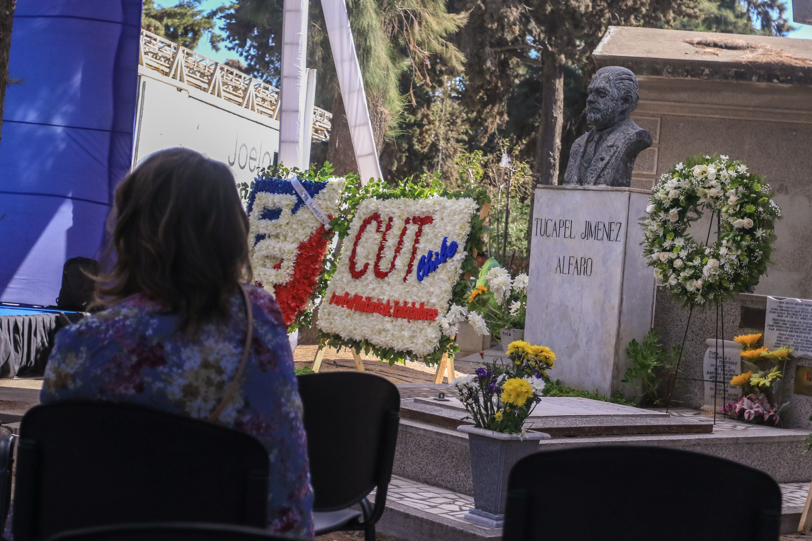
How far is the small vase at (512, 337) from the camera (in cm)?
930.5
